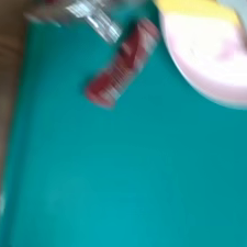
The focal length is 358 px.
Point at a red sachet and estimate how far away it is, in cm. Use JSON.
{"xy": [123, 67], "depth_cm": 30.0}
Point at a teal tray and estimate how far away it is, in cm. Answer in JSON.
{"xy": [150, 161], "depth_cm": 35.2}
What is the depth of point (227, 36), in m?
0.32
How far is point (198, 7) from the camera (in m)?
0.29
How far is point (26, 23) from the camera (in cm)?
29.2
